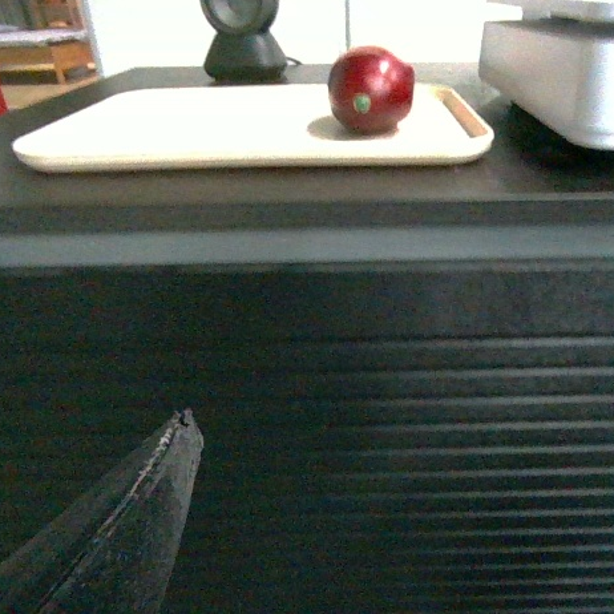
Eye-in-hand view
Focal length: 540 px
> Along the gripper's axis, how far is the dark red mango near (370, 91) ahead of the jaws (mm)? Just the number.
303
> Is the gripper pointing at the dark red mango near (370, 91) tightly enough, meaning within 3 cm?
yep
